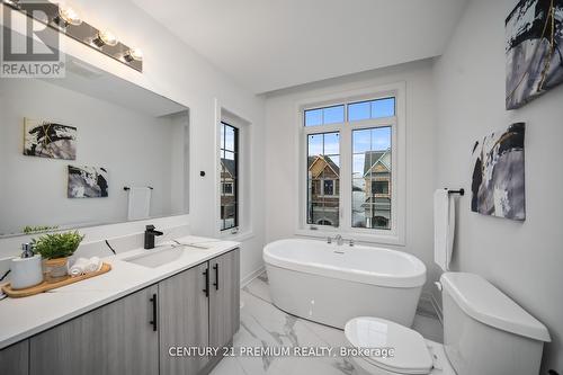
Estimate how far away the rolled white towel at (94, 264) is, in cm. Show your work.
Endpoints: (95, 256), (95, 272)
Physical size ≈ 8.1 cm
Apparent size = 272 - 256 = 16 px
Focal length ≈ 210 px
Distance from the camera = focal length · physical size / apparent size = 210 · 8.1 / 16 = 106.3 cm
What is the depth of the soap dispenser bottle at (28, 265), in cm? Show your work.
Endpoints: (26, 243), (26, 288)
Physical size ≈ 19.7 cm
Apparent size = 288 - 243 = 45 px
Distance from the camera = focal length · physical size / apparent size = 210 · 19.7 / 45 = 91.9 cm
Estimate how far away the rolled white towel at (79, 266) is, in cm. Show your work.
Endpoints: (70, 267), (87, 267)
Physical size ≈ 8.7 cm
Apparent size = 87 - 70 = 17 px
Distance from the camera = focal length · physical size / apparent size = 210 · 8.7 / 17 = 107.5 cm
